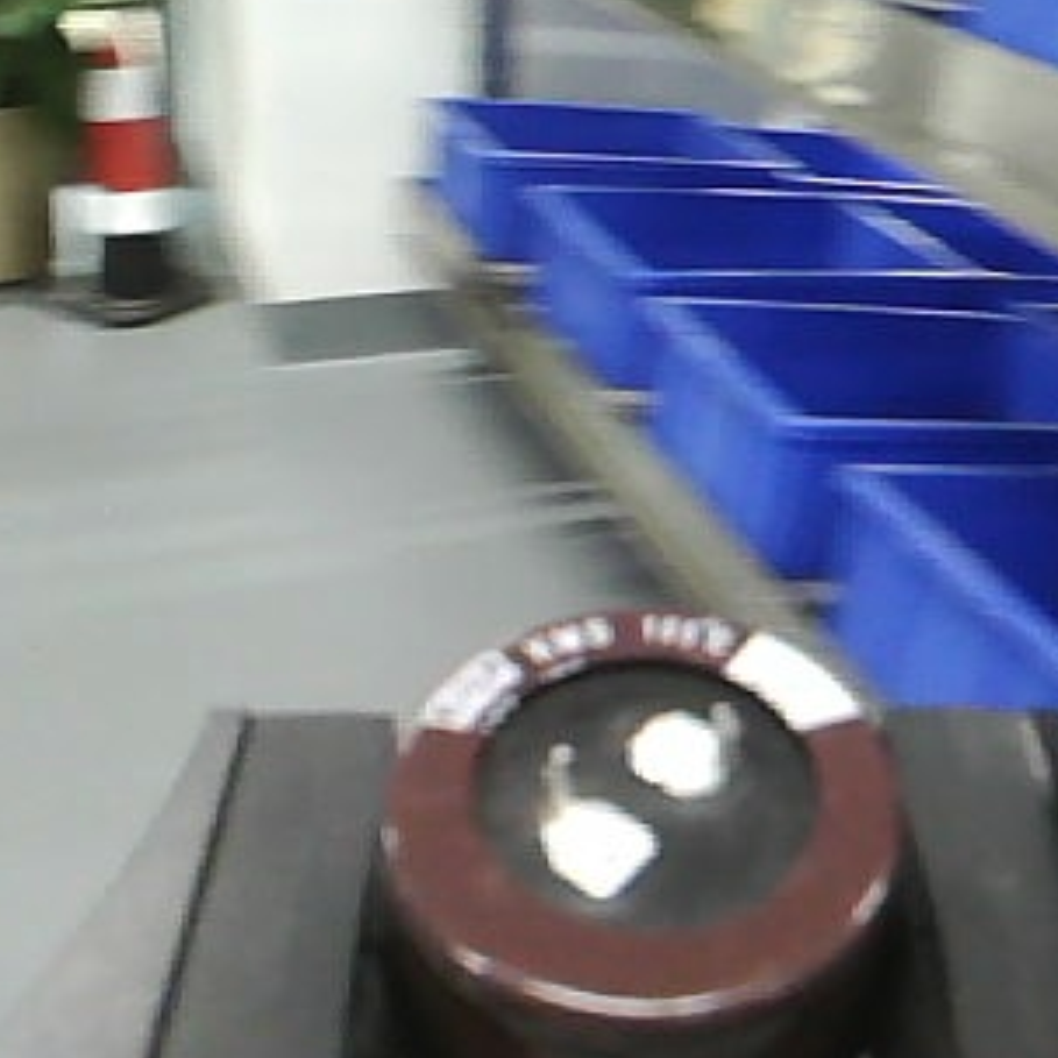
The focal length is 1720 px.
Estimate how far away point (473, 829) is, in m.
0.103
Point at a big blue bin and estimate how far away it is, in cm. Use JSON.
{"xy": [741, 413], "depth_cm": 162.1}
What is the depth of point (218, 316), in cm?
313.1
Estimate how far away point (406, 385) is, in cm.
283.8
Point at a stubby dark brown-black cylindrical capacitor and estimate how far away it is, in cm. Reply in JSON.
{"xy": [640, 804], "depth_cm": 10.5}
